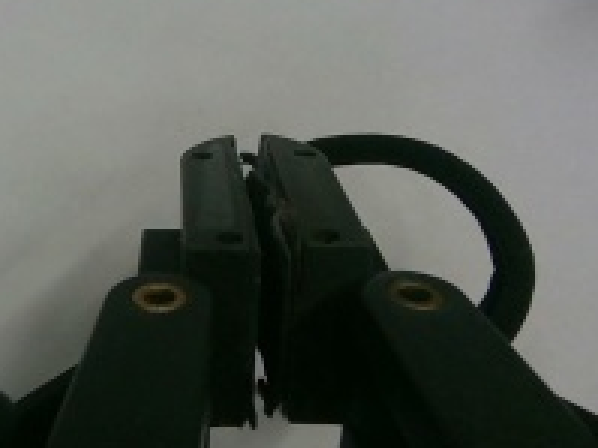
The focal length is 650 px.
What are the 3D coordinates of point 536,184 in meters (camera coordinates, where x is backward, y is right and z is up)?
(-0.184, 0.061, 0.011)

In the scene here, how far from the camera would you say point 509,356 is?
0.070m

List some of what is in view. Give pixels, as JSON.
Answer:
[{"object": "black hair tie", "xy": [479, 217]}]

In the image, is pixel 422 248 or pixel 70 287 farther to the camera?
pixel 422 248

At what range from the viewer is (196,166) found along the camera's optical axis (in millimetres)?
98

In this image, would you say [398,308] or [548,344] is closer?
[398,308]

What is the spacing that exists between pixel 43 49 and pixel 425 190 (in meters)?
0.110

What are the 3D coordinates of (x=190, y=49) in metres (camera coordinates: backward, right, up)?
(-0.182, -0.031, 0.050)

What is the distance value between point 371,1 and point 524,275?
12.8 centimetres

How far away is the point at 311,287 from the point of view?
0.081 meters

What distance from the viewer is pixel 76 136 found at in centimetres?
16.1

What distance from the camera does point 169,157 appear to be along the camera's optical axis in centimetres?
16.4

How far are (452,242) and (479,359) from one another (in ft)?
0.340

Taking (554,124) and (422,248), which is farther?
(554,124)

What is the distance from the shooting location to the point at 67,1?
181 millimetres

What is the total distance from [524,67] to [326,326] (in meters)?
0.149

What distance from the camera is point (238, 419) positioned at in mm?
82

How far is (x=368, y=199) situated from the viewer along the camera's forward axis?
170mm
